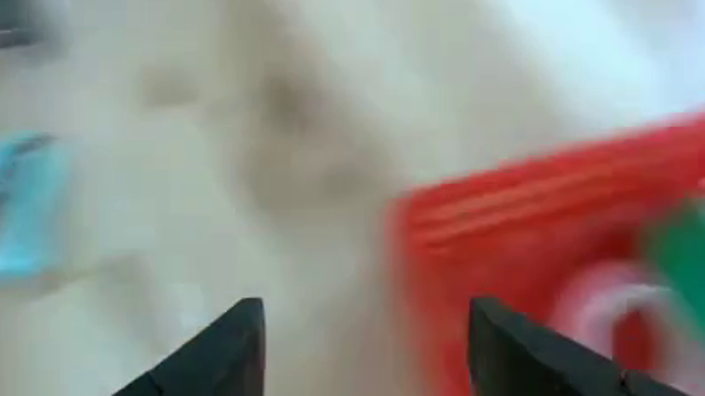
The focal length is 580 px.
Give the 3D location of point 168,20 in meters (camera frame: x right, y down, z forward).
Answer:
(-0.076, -0.073, 0.239)

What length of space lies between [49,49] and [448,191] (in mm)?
172

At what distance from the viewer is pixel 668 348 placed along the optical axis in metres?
0.207

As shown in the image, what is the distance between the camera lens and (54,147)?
0.217 meters

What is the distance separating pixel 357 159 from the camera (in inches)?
9.05

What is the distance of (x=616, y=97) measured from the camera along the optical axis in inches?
9.53

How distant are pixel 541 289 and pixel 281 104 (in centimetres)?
12.4

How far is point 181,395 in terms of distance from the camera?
0.067 m

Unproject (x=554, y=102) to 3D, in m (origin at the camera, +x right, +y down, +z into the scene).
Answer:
(0.081, -0.038, 0.240)

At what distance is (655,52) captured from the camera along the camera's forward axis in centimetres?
24.8

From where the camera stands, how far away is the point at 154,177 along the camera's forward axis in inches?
8.81

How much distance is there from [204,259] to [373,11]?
4.82 inches

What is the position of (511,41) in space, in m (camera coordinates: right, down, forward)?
(0.065, -0.064, 0.245)

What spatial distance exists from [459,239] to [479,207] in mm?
15

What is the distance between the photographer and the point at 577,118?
23.9cm

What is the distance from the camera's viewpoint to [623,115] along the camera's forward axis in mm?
240

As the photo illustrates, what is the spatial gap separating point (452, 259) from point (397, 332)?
3.5cm

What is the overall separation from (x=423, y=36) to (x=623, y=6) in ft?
0.281
